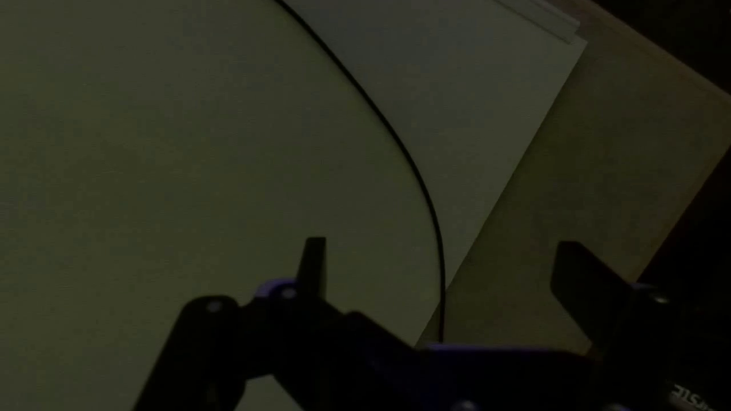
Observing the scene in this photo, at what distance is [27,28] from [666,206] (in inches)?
21.40

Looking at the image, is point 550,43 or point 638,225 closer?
point 550,43

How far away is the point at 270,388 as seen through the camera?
391 mm

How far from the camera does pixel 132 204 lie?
0.34 metres

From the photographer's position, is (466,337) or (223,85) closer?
(223,85)

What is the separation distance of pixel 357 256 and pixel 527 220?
6.13 inches

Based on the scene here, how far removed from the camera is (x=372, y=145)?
1.140 feet

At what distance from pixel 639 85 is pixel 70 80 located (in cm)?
46.1

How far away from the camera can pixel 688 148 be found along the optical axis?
0.37 m

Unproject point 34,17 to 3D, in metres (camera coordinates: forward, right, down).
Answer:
(0.308, -0.244, -0.139)

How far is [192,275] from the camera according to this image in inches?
14.24

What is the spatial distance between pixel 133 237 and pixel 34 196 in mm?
81

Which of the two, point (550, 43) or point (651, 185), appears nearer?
point (550, 43)

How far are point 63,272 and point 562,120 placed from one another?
0.44 metres

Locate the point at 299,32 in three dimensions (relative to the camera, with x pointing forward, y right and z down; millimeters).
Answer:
(324, -53, -135)

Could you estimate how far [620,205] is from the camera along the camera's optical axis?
1.242 ft

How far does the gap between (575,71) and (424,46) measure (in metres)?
0.13

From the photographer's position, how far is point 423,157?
0.35m

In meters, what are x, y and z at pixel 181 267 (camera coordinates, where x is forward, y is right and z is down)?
(0.359, -0.160, 0.051)

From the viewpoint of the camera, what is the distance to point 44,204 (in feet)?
1.11

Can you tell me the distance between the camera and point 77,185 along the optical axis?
13.27 inches
